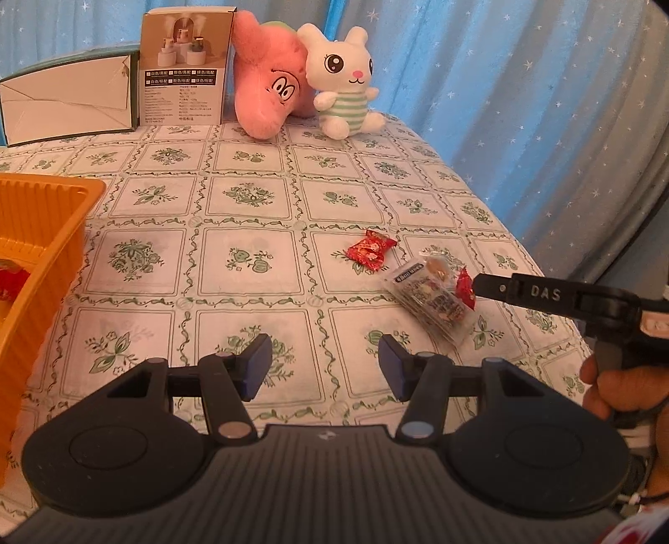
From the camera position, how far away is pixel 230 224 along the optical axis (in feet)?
0.91

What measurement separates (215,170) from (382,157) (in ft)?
0.82

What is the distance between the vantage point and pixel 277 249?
0.27m

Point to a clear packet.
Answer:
[430, 301]

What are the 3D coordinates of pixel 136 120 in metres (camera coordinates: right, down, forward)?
(-0.282, -0.213, 0.365)

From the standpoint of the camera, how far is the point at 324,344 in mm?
217

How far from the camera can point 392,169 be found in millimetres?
427

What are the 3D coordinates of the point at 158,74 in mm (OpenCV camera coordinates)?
(-239, -270, 336)

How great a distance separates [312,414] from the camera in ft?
0.59

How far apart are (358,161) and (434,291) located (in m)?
0.24

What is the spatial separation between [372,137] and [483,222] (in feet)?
0.78

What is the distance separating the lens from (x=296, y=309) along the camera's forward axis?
233 mm

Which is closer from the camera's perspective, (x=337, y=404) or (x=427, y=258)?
(x=337, y=404)

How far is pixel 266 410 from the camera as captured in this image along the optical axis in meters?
0.17

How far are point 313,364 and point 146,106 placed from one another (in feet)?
1.41

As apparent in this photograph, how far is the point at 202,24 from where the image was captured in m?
0.30

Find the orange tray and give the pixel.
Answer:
(45,218)

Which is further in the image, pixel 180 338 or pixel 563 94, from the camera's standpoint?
pixel 563 94

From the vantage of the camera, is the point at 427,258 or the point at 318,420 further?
the point at 427,258
